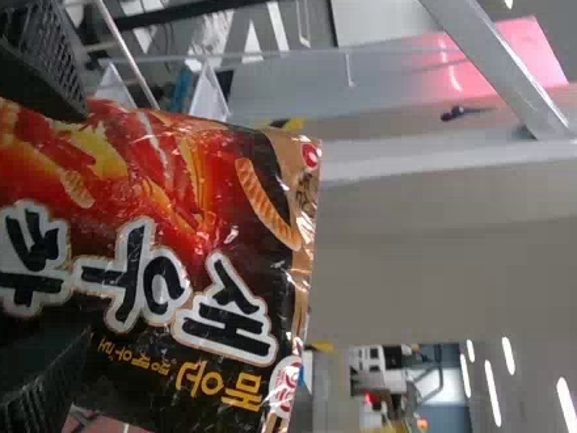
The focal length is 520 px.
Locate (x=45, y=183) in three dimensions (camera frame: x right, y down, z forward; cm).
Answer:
(-9.5, -1.3, 20.0)

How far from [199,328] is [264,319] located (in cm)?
2.8

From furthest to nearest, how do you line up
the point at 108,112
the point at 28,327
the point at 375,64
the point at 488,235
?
1. the point at 375,64
2. the point at 488,235
3. the point at 108,112
4. the point at 28,327

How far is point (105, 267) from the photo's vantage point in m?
0.193

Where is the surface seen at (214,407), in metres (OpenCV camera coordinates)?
(-0.028, 0.073, 0.197)

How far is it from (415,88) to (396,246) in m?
0.629

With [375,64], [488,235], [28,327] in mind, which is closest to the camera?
[28,327]

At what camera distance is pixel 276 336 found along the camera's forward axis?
0.214 m

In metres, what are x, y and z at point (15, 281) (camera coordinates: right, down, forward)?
(-0.098, 0.023, 0.183)

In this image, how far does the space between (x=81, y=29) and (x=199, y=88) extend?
1.872 ft

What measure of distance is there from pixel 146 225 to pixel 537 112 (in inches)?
7.60

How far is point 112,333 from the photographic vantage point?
0.189 meters

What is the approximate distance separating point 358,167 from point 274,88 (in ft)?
6.971

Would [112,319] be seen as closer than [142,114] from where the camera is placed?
Yes

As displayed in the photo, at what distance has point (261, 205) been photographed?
0.233 metres

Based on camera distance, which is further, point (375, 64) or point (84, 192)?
point (375, 64)

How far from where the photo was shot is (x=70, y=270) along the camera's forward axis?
0.620 ft

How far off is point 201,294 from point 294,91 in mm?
2151

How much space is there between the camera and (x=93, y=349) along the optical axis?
18.9 centimetres

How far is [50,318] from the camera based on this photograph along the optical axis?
183mm

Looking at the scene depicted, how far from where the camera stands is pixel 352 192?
69.77 inches

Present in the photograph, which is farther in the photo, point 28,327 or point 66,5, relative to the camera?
point 66,5

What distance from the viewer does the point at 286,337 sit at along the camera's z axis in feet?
0.708
